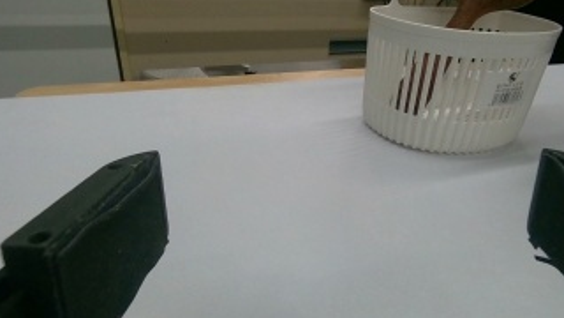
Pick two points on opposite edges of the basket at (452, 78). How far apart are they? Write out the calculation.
Actual span ≈ 15.3 cm
Opposite edges: (370, 14), (524, 116)
Span in the image = √((524 − 370)² + (116 − 14)²) = 185 px
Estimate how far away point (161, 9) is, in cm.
129.6
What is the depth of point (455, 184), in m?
0.277
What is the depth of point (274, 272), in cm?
19.4
